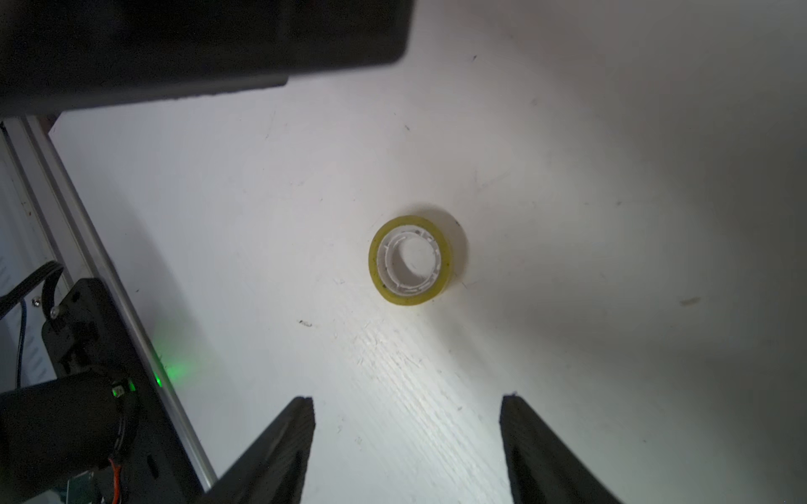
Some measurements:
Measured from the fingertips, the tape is 80 millimetres away.
